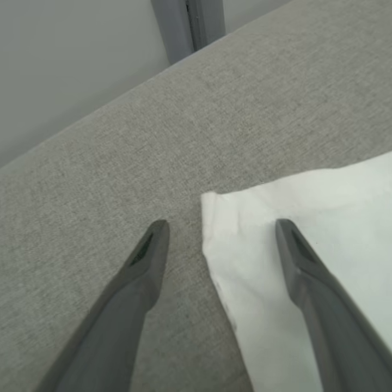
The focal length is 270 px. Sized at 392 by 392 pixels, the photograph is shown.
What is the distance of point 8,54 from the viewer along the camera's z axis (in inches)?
13.00

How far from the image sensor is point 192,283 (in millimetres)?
104

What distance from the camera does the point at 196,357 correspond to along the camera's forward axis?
0.09 meters

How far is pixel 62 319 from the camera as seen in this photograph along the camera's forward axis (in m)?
0.11

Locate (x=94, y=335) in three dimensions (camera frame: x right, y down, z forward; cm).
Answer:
(-2.3, 3.3, 6.3)

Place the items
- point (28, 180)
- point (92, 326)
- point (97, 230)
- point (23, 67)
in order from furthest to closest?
point (23, 67) → point (28, 180) → point (97, 230) → point (92, 326)

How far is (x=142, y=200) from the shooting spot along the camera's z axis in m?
0.12

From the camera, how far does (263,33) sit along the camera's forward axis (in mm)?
163

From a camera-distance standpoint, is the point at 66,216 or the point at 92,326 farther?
the point at 66,216

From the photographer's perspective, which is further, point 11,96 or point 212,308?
point 11,96

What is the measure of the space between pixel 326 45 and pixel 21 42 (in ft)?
1.12

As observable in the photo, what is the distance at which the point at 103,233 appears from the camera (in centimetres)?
12.1

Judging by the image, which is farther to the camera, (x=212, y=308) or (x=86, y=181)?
(x=86, y=181)

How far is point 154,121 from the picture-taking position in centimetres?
14.4

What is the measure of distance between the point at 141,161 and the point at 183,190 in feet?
0.09

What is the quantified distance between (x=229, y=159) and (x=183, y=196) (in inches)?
1.09

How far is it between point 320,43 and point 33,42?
33.1cm

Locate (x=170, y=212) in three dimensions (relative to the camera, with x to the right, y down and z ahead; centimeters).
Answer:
(-1.1, 0.7, 11.9)

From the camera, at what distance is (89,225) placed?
0.12 meters

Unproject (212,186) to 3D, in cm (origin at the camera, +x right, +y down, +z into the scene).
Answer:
(0.8, -0.4, 12.0)

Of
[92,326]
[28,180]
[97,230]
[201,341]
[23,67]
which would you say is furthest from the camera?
[23,67]

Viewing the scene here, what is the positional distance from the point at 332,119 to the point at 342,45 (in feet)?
0.18

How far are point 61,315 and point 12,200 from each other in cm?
6.6
